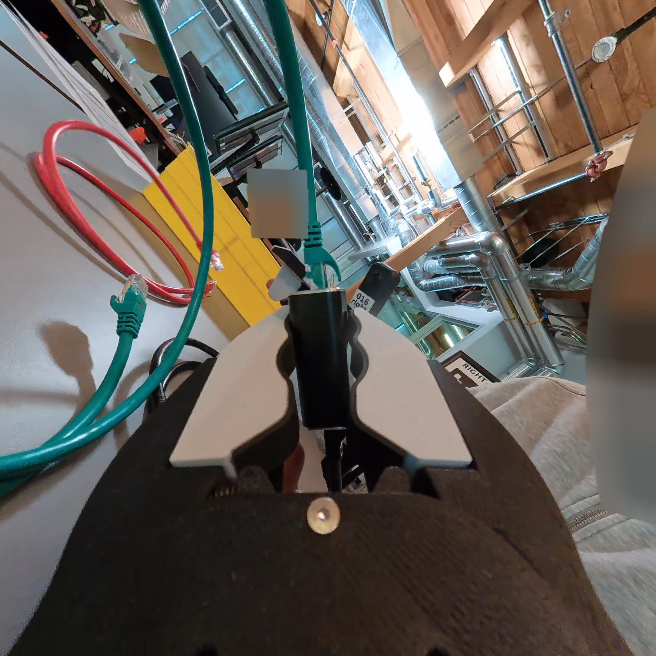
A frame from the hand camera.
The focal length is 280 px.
**Question:** The spot at pixel (514, 135) nearer to the lens than the spot at pixel (115, 376)?
**Answer:** no

**Question:** Tell me how far into the scene the spot at pixel (538, 355) sits, measured from the camera.
**Answer:** 2.98 m

**Question:** Along the viewing direction, how far away is the spot at pixel (165, 173)?
**Answer:** 0.41 m

**Question:** Which one is more distant from the lens: the spot at pixel (176, 476) or the spot at pixel (513, 281)?
**Answer:** the spot at pixel (513, 281)

**Question:** How far apart are the spot at pixel (529, 38) and the spot at pixel (176, 476) in real space, point to point?
**Answer:** 3.55 m

**Question:** Range to the spot at pixel (529, 38)?
**Answer:** 2.18 m

